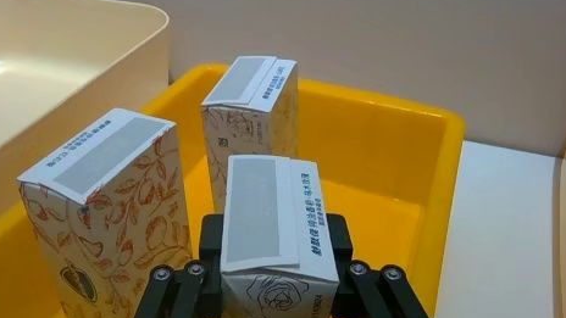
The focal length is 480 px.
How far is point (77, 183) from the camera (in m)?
0.176
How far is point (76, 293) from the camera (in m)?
0.205
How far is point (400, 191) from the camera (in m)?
0.311
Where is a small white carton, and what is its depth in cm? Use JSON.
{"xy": [279, 272], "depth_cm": 14.3}
